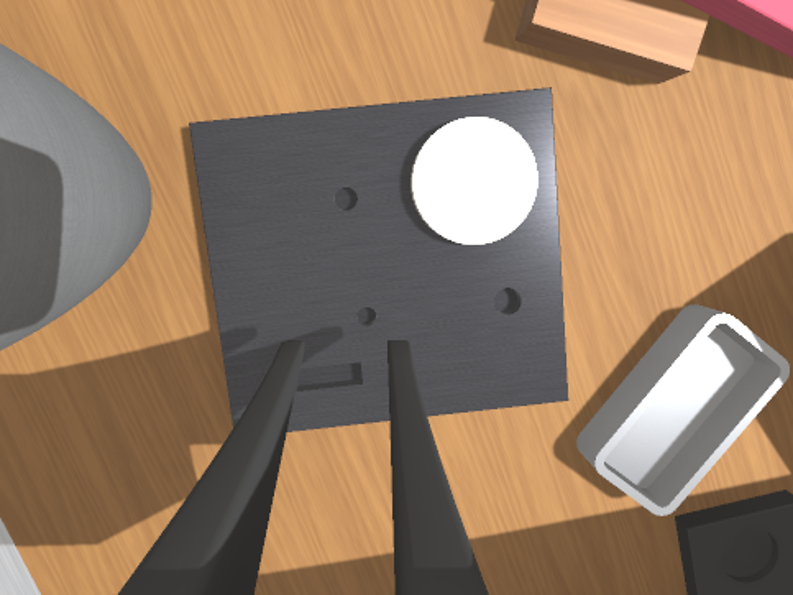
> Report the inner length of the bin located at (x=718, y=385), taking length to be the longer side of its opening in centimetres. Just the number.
7
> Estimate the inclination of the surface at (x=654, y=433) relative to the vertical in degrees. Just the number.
90
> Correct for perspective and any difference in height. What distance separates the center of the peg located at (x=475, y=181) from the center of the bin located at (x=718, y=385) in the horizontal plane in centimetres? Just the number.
12
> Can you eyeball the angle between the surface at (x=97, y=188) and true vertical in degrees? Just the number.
4
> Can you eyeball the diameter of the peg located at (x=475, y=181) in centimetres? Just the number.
4
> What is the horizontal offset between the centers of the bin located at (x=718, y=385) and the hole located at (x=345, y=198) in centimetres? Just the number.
15
